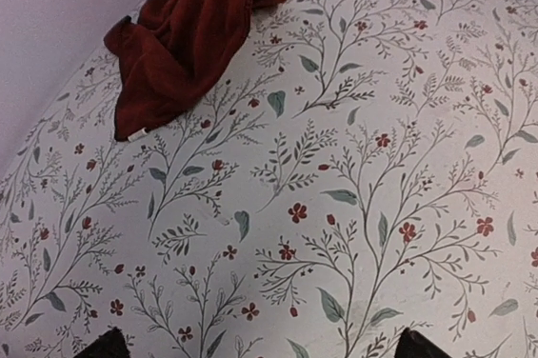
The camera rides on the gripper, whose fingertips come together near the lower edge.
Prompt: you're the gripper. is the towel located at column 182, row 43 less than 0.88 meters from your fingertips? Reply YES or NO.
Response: YES

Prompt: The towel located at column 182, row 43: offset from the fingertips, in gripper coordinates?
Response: left 0.100 meters, up 0.092 meters, forward 0.350 meters

